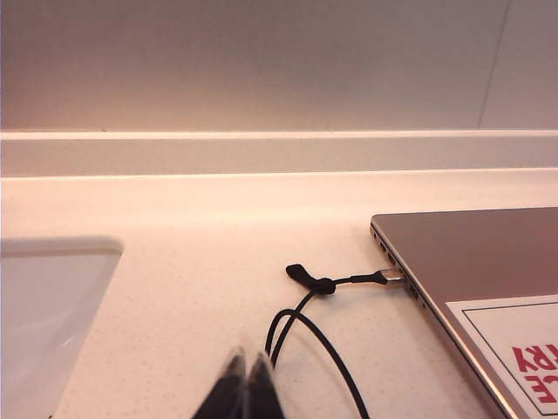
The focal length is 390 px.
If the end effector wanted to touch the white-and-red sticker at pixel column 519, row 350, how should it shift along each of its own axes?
0.141 meters right, 0.101 meters down, 0.097 meters forward.
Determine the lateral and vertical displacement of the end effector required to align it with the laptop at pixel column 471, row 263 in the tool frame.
0.150 meters right, 0.105 meters down.
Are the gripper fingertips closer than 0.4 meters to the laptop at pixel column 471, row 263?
Yes.
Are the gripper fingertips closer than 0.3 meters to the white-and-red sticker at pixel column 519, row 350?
Yes.
